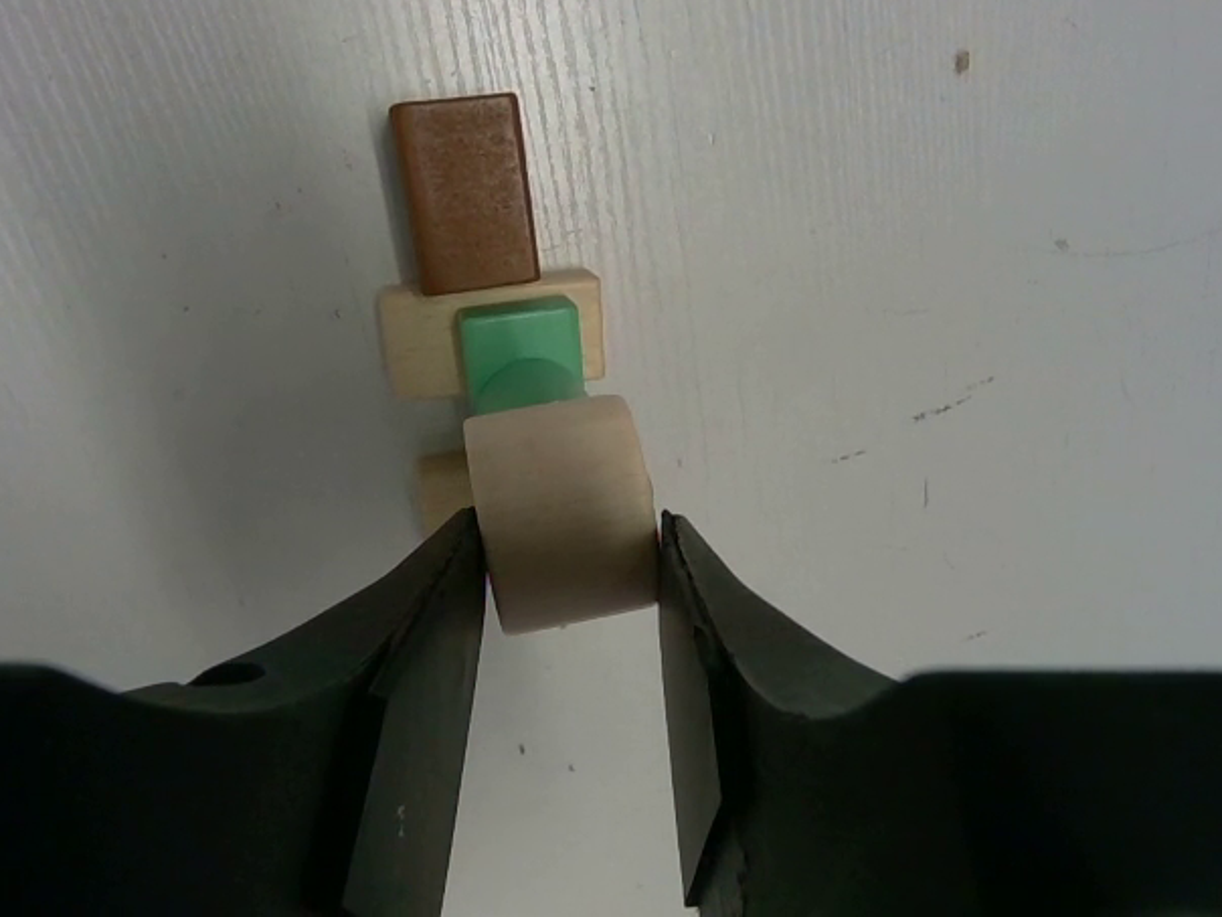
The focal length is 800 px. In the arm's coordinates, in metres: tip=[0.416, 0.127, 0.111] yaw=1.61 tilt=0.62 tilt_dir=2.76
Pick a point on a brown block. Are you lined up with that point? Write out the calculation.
Brown block: at (464, 189)
Spot straight below the gripper: (574, 531)
Error right in the image ≈ -0.011 m
Error up in the image ≈ 0.060 m
Image right, in the arm's axes = (cos(yaw), sin(yaw)) = (cos(1.61), sin(1.61)) = (-0.039, 0.999)
Image up, in the arm's axes = (-sin(yaw), cos(yaw)) = (-0.999, -0.039)
Move = error right * image right + error up * image up = -0.011 * (-0.039, 0.999) + 0.060 * (-0.999, -0.039) = (-0.060, -0.013) m
New position = tip + move = (0.416, 0.127) + (-0.060, -0.013) = (0.356, 0.114) m
Length of the move = sqrt((-0.060)^2 + (-0.013)^2) = 0.061 m
Lined up (within 0.02 m)? 0.061 >= 0.02, so no
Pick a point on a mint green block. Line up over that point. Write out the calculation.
Mint green block: at (520, 347)
Spot straight below the gripper: (574, 531)
Error right in the image ≈ 0.003 m
Error up in the image ≈ 0.021 m
Image right, in the arm's axes = (cos(yaw), sin(yaw)) = (cos(1.61), sin(1.61)) = (-0.039, 0.999)
Image up, in the arm's axes = (-sin(yaw), cos(yaw)) = (-0.999, -0.039)
Move = error right * image right + error up * image up = 0.003 * (-0.039, 0.999) + 0.021 * (-0.999, -0.039) = (-0.021, 0.002) m
New position = tip + move = (0.416, 0.127) + (-0.021, 0.002) = (0.395, 0.129) m
Length of the move = sqrt((-0.021)^2 + 0.002^2) = 0.021 m
Lined up before the move (within 0.02 m)? 0.021 >= 0.02, so no
